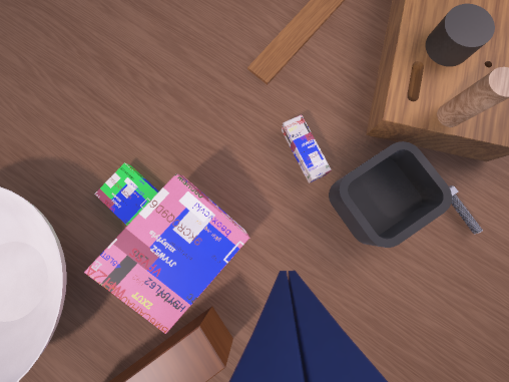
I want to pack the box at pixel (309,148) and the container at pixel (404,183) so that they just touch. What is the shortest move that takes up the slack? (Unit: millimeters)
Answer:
11
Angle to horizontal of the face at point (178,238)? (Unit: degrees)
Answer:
14
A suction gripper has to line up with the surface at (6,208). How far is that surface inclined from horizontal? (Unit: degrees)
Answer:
40
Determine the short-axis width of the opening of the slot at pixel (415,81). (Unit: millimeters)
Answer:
10
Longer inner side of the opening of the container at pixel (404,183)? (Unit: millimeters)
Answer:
65
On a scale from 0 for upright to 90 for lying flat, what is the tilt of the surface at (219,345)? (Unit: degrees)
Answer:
0
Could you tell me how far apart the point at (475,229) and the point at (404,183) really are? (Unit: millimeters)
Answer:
72
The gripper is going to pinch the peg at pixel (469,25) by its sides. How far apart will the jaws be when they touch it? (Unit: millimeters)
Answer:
39
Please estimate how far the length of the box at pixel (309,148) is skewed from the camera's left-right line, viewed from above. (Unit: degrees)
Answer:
65
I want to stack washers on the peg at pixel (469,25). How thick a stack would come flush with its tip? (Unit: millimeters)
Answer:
24
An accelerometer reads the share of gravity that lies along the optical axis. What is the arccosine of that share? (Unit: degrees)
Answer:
9
